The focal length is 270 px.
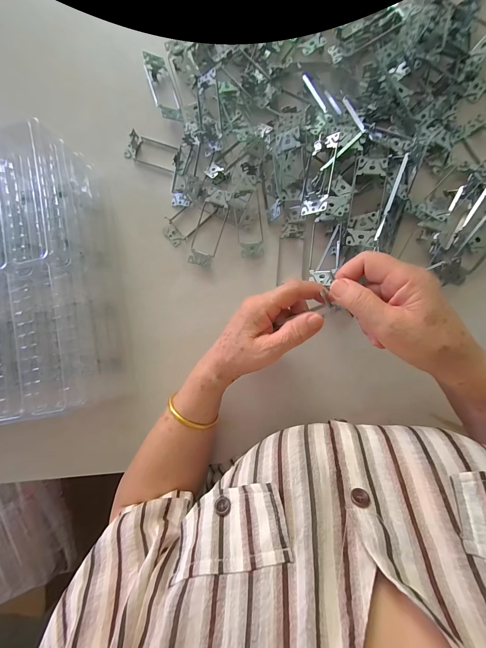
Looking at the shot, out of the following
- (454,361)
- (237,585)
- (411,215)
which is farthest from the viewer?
(411,215)

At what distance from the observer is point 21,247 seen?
1.089ft

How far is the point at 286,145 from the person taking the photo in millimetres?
341

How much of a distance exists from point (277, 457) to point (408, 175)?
36.7cm

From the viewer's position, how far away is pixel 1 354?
0.33 meters

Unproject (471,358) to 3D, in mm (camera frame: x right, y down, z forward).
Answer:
(185, 28, 218)

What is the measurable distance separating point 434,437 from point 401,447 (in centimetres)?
3.0

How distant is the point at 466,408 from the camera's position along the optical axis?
0.27 metres

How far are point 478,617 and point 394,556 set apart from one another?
4.0cm

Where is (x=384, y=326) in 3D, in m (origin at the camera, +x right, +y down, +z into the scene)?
(0.118, 0.002, 0.223)

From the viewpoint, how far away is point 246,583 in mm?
170

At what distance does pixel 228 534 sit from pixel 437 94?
1.749ft

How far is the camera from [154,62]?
0.39 m

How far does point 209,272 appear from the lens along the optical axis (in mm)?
394

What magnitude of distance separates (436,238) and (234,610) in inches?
15.97

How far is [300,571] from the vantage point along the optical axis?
0.17 m

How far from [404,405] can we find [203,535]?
0.29 metres

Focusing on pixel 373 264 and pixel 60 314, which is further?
pixel 60 314

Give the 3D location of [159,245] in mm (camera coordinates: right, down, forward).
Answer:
(-124, -116, 401)

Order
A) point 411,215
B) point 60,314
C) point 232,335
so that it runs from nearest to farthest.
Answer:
1. point 232,335
2. point 60,314
3. point 411,215

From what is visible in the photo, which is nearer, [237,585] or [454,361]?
[237,585]

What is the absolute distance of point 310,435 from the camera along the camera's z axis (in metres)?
0.24

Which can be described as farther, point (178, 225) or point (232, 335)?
point (178, 225)
